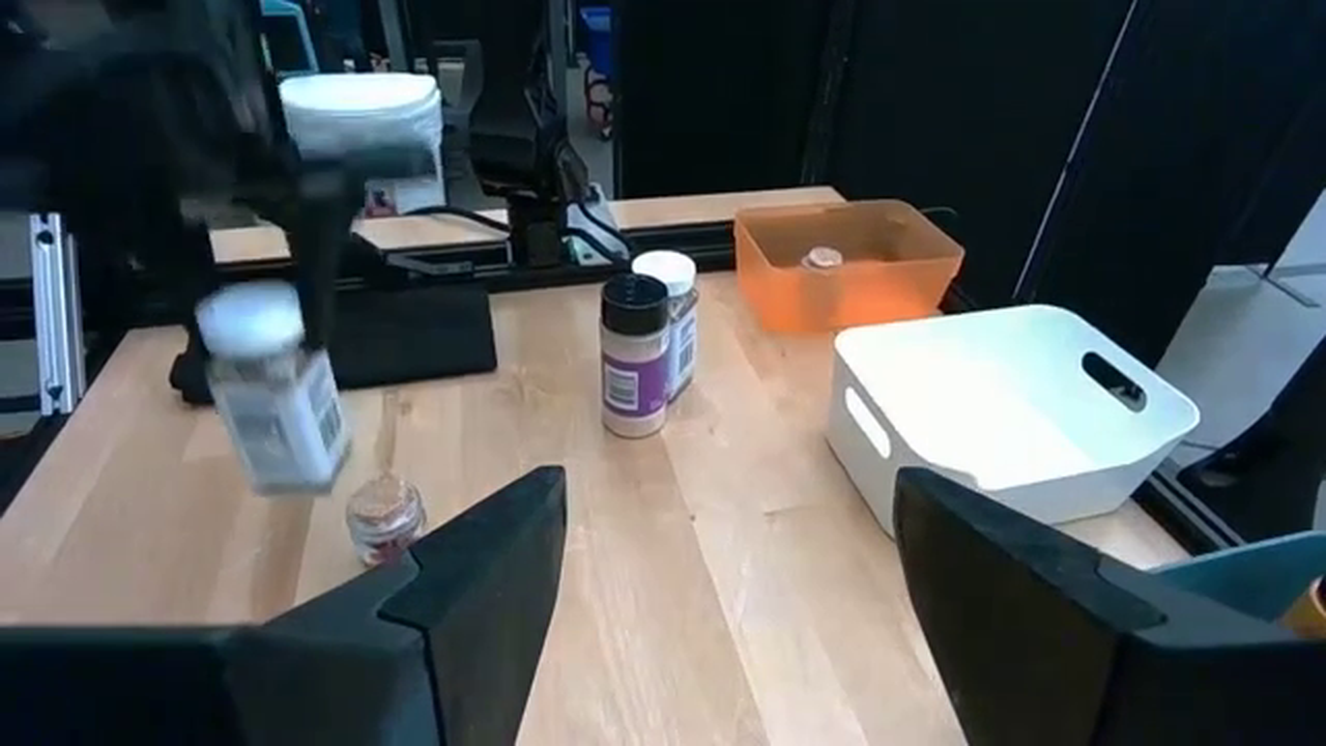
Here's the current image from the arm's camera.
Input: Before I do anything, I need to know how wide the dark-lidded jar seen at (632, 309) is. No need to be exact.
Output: 4 cm
